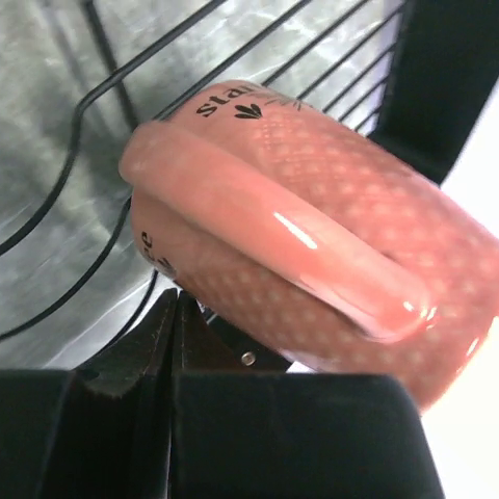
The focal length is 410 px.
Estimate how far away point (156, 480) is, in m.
0.075
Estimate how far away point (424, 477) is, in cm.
2.9
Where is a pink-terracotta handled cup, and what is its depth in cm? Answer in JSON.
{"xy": [295, 228], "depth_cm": 8.3}
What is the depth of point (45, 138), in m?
0.113
